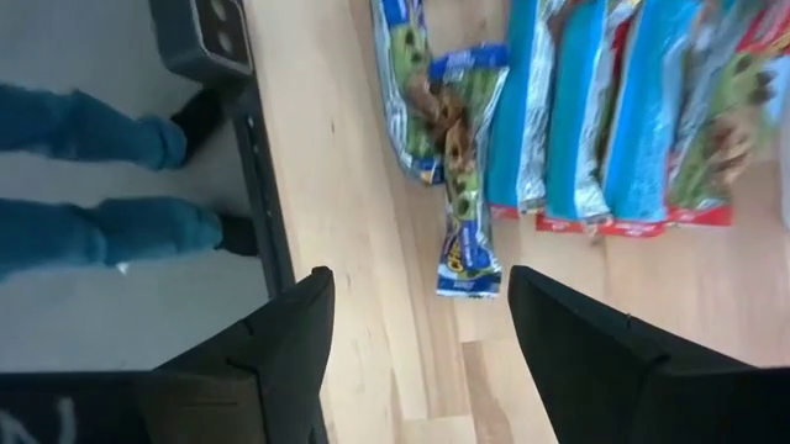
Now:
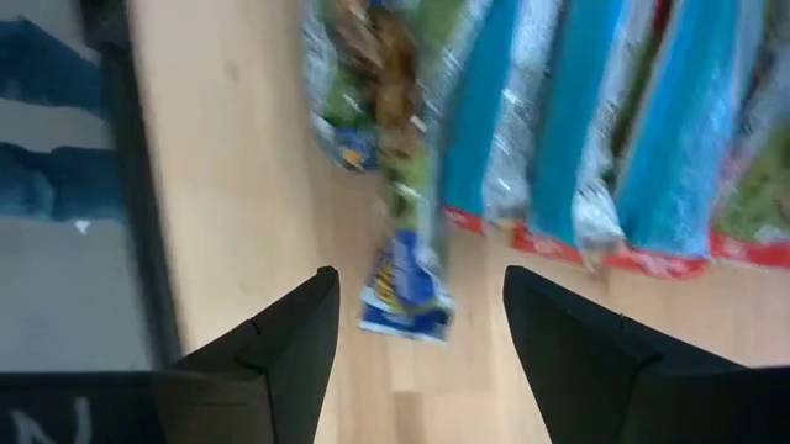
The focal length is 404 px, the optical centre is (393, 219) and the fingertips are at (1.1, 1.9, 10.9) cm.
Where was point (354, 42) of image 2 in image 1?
[422, 103]
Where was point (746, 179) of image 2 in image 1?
[683, 169]
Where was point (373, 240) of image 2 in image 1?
[441, 231]
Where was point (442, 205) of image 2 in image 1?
[486, 203]
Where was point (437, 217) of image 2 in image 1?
[483, 211]
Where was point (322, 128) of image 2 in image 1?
[404, 159]
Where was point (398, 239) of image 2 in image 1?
[466, 227]
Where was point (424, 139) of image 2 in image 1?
[475, 161]
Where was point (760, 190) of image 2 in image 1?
[693, 175]
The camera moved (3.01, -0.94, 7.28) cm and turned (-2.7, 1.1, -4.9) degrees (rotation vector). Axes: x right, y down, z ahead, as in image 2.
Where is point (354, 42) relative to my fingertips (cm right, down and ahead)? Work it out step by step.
Same point in image 1: (422, 103)
Lens distortion: small
With the camera's turn undone = (422, 103) rotated by (2.7, -1.1, 4.9) degrees = (425, 85)
Shift in x = 425 - 354 = 71 px
Pixels from centre = 425 - 393 = 32 px
Depth = (focal length × move right - pixels from centre × move ahead) / shift = (404 × 3.01 - 32 × 7.28) / 71 = (1216.04 - 232.96) / 71 = 983.08 / 71 = 13.8 cm
Right of the camera = (x - centre x) × depth / focal length = (354 - 393) × 13.8 / 404 = -1.3 cm
Down from the camera = (y - centre y) × depth / focal length = (42 - 219) × 13.8 / 404 = -6.0 cm
From the fingertips = (right, down, depth) - fingertips = (-1.3, -6.0, 13.8) - (1.1, 1.9, 10.9) = (-2.4, -7.9, 2.9) cm
Is that point where the fingertips would close? no
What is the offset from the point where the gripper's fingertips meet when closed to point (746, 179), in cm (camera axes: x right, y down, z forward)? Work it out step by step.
Same point in image 1: (683, 169)
Lens distortion: small
With the camera's turn undone = (683, 169) rotated by (2.7, -1.1, 4.9) degrees = (677, 175)
Shift in x = 677 - 746 = -69 px
Pixels from centre = 677 - 393 = 284 px
Depth = (focal length × move right - pixels from centre × move ahead) / shift = (404 × 3.01 - 284 × 7.28) / (-69) = (1216.04 - 2067.52) / (-69) = -851.48 / (-69) = 12.3 cm
Right of the camera ≈ 10.9 cm
Down from the camera ≈ -1.2 cm
From the fingertips = (right, down, depth) - fingertips = (10.9, -1.2, 12.3) - (1.1, 1.9, 10.9) = (9.8, -3.1, 1.4) cm
Is that point where the fingertips would close? no
